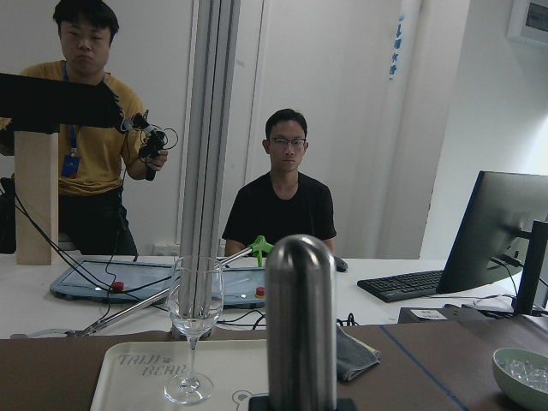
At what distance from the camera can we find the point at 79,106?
1.141 meters

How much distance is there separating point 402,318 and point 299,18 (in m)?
2.152

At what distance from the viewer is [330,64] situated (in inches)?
105.30

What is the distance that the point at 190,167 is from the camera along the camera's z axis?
2.115 ft

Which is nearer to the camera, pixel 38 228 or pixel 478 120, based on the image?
pixel 38 228

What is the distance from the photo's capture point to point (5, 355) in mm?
607

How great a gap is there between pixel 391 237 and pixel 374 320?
1592 mm

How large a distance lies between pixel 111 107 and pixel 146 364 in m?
0.820

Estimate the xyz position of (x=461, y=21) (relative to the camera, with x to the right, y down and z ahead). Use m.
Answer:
(1.011, -1.008, 2.150)

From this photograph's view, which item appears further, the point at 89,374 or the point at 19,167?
the point at 19,167

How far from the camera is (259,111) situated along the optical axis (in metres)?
2.624

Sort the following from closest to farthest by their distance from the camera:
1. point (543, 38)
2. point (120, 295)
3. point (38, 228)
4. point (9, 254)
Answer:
point (120, 295)
point (38, 228)
point (9, 254)
point (543, 38)

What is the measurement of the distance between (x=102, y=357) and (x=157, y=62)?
2177 mm

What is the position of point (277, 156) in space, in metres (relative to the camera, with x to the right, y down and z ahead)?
(0.015, -0.221, 1.708)

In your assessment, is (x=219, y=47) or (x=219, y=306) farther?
(x=219, y=47)

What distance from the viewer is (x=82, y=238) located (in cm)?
152.9

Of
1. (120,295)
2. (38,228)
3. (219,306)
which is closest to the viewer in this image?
(219,306)

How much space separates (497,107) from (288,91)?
4.147 feet

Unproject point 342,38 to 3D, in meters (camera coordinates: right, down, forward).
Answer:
(0.457, -1.127, 2.657)

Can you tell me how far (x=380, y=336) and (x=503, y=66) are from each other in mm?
2110

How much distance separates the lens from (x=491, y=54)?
2221 mm

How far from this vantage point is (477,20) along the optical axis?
214.6 cm

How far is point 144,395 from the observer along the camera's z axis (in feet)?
1.832
